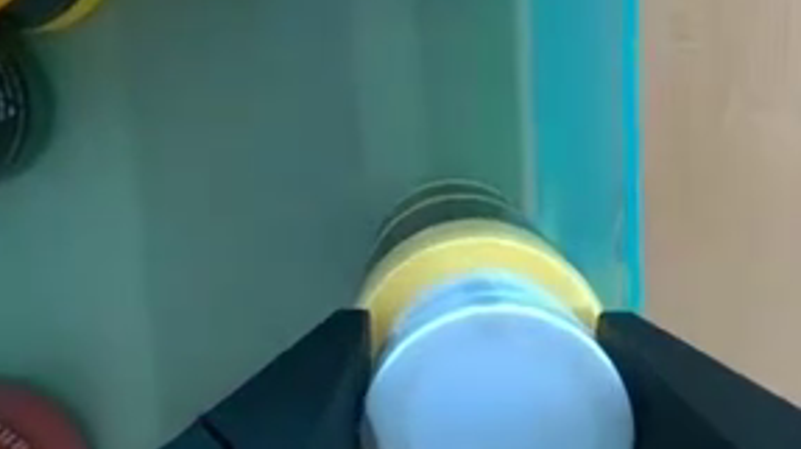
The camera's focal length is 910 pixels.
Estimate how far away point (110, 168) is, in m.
0.182
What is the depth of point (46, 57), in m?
0.179
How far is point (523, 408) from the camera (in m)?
0.085
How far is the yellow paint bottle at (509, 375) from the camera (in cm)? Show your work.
Physical size ≈ 2.3 cm
Edge pixels: (372, 384), (614, 369)
Size in pixels = sqrt((614 - 372)^2 + (384 - 369)^2) = 242 px
Distance from the camera = focal length * physical size / size in pixels = 910 * 2.3 / 242 = 8.6 cm
